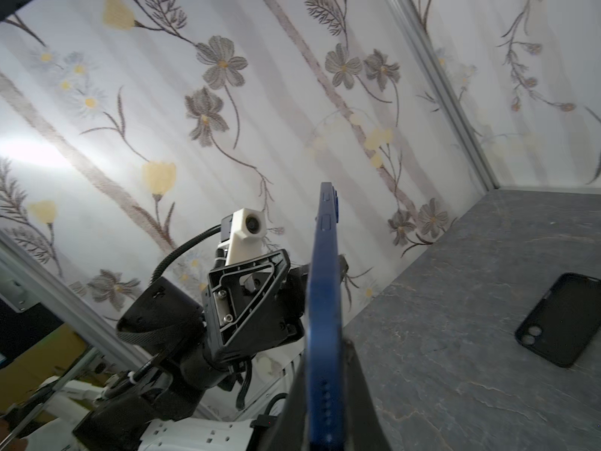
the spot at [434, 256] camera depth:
66 cm
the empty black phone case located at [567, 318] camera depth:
35 cm
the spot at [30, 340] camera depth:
69 cm
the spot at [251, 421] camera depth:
43 cm
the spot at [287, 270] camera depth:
20 cm
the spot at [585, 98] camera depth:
42 cm
